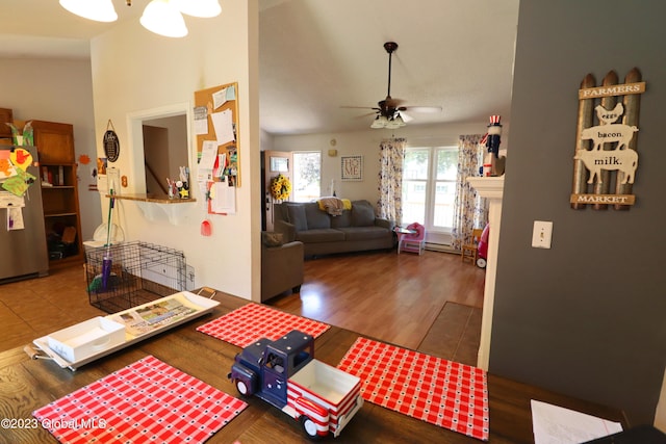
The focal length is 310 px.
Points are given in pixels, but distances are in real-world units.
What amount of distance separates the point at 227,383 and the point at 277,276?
239 centimetres

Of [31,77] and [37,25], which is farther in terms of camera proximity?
[31,77]

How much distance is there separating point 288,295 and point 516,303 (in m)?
2.53

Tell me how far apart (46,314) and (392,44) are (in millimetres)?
4331

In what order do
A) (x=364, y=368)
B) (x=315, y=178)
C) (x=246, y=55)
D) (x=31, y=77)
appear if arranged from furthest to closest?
1. (x=315, y=178)
2. (x=31, y=77)
3. (x=246, y=55)
4. (x=364, y=368)

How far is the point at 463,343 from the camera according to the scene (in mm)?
2535

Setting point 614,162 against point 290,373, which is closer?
point 290,373

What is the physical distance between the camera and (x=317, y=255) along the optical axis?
5.27 meters

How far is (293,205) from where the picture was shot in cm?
545

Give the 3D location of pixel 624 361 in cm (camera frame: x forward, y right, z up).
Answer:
(124, 115, -55)

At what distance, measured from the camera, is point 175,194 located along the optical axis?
2936mm

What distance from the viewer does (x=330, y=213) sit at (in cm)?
574

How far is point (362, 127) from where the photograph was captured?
6.09 meters

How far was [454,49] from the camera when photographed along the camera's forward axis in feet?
11.2

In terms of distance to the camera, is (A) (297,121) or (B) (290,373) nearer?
(B) (290,373)

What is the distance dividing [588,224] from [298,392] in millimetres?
1274

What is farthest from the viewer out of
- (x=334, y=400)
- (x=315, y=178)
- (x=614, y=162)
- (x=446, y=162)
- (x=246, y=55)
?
(x=315, y=178)

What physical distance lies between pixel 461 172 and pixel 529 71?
4.37m

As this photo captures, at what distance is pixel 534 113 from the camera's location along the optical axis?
1293mm

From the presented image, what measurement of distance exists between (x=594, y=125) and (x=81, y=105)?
19.5 ft

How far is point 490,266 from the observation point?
5.33 feet

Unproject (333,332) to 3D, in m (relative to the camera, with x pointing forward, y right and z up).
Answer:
(1.17, 0.00, -0.41)

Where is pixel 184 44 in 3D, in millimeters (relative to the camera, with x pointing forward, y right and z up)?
(2689, -1272, 1527)
